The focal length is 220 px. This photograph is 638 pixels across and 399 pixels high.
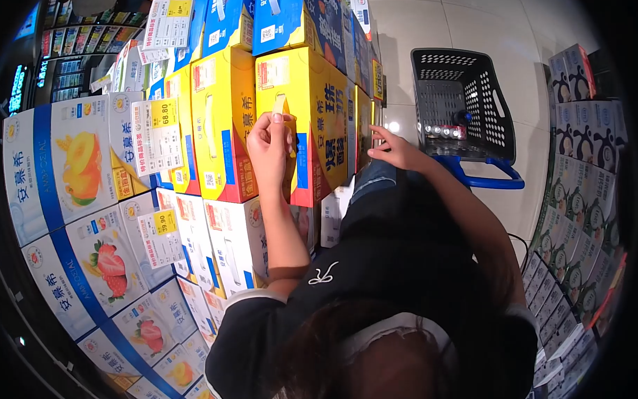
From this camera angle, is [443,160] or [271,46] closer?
[271,46]

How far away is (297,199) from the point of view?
0.360 m

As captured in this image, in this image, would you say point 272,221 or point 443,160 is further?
point 443,160

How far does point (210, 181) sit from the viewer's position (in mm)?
353

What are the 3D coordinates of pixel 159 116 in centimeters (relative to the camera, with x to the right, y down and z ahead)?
(-30.9, -16.4, 31.0)

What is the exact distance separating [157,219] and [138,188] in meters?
0.104

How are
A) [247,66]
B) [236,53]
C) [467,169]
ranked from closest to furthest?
[236,53] < [247,66] < [467,169]

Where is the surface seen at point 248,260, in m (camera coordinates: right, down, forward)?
(-0.133, 0.116, 0.382)

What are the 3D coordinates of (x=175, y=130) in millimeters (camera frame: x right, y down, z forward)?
(-284, -138, 342)

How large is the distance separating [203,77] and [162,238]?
38.1cm

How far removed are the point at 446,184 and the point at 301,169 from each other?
0.252m

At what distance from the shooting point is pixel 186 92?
31.3cm

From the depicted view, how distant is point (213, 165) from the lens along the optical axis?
1.115ft

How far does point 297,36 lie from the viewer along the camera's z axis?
26.7 cm

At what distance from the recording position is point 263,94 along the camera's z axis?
32.9 centimetres

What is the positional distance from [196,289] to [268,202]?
0.403 metres

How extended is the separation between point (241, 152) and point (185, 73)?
0.688 ft

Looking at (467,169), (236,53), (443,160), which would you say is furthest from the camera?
(467,169)

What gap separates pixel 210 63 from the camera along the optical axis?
10.83 inches

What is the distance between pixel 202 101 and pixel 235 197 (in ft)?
0.601

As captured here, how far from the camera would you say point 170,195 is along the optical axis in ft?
1.392

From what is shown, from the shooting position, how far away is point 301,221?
0.582m

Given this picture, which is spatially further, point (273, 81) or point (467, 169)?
point (467, 169)
